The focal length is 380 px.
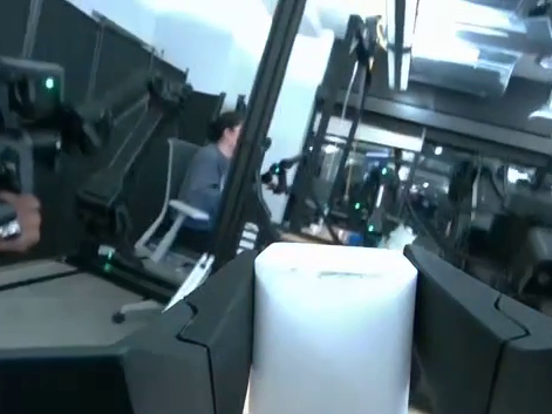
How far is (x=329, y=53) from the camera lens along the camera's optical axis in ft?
11.921

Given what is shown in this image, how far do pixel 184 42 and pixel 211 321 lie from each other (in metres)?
3.892

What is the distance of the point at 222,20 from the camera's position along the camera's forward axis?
145.05 inches

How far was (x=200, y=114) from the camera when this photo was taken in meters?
3.598

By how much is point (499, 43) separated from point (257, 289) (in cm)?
407.4

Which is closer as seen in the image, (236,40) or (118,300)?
(118,300)

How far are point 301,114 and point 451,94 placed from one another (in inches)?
62.69

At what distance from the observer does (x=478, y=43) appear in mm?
3386

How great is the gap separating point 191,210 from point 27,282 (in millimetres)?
1219

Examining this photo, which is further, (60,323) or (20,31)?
(20,31)

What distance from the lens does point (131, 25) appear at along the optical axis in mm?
3148

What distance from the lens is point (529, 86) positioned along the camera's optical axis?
142.53 inches

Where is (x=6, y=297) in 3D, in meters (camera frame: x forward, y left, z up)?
(2.203, 1.488, -0.500)

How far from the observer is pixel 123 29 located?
301.8 centimetres

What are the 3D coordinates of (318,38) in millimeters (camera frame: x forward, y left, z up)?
(3654, -411, 1632)

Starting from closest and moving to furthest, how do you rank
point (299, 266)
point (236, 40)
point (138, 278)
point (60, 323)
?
point (299, 266), point (138, 278), point (60, 323), point (236, 40)

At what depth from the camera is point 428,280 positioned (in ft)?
0.270

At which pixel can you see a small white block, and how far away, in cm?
(335,331), 8.7 cm
